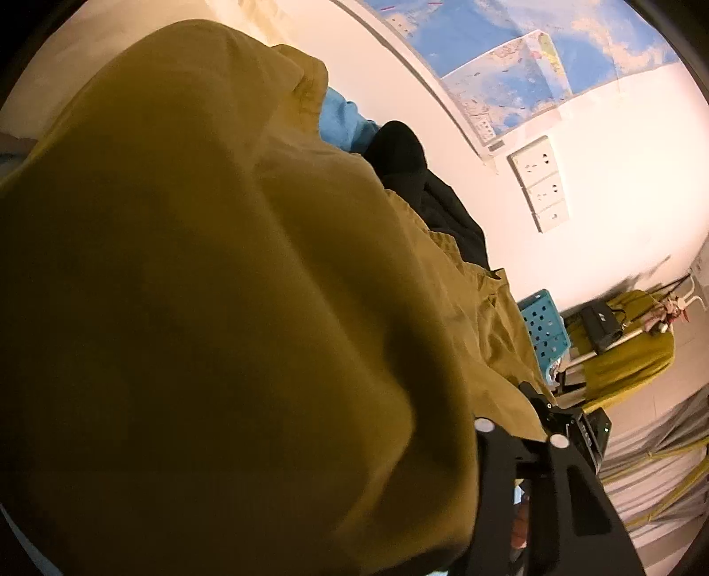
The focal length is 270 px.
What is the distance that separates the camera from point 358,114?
302mm

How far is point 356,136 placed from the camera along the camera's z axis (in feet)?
1.02

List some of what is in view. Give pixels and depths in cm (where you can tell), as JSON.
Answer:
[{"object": "yellow-covered chair", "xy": [629, 346]}, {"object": "black garment", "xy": [426, 195]}, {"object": "large olive-mustard garment", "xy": [231, 310]}, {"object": "teal perforated basket", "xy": [543, 328], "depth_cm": 75.7}]

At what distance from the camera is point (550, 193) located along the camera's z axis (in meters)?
0.42

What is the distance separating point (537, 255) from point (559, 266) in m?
0.14

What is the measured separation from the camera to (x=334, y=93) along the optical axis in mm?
272

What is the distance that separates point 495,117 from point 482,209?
204 mm

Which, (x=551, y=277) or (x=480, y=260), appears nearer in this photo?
(x=480, y=260)

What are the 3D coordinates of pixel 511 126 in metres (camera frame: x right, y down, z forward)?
(0.243, -0.279, 0.310)

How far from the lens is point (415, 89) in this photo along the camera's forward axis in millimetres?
273

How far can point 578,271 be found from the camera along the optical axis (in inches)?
27.75

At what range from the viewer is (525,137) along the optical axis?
0.32 m

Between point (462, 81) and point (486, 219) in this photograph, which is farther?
point (486, 219)

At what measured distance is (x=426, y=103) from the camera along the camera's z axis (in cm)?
29.2

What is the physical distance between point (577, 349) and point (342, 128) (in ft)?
4.14

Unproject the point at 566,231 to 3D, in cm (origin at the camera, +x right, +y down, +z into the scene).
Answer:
(53.5, -18.6, 52.8)

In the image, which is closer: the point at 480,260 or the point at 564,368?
the point at 480,260

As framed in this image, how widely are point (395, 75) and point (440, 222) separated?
0.726 feet
